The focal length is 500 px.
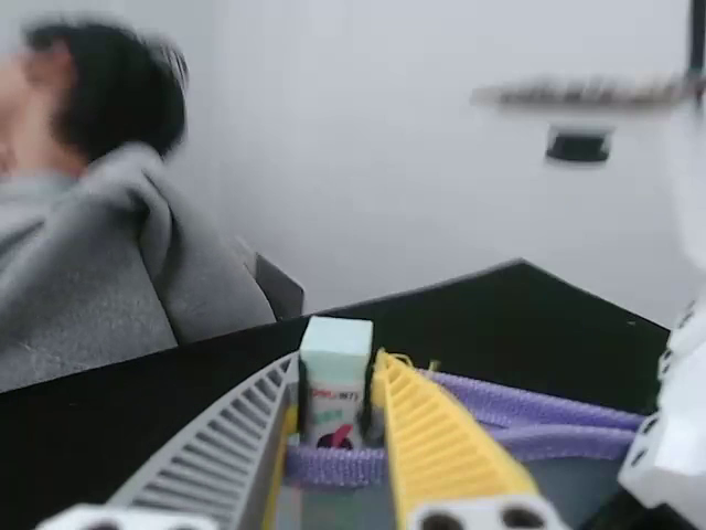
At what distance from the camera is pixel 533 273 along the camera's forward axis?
390 millimetres

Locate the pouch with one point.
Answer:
[530,415]

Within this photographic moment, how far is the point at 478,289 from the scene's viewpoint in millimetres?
366

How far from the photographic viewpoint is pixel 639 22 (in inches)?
20.88

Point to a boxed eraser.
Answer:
(334, 390)
